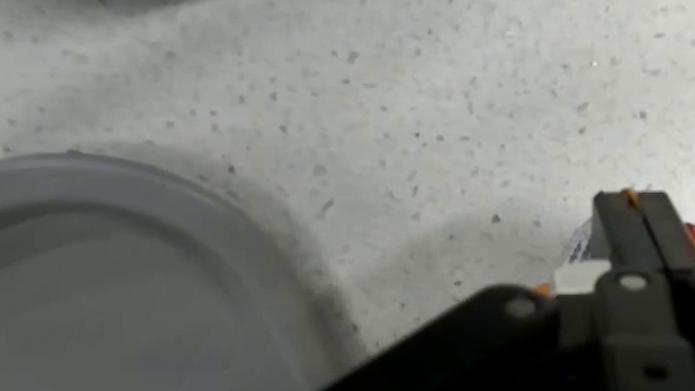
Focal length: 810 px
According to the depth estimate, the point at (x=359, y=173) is 22.0 cm from the camera.
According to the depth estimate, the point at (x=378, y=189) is 22.2 cm from the camera.
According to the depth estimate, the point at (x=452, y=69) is 20.7 cm from the camera.
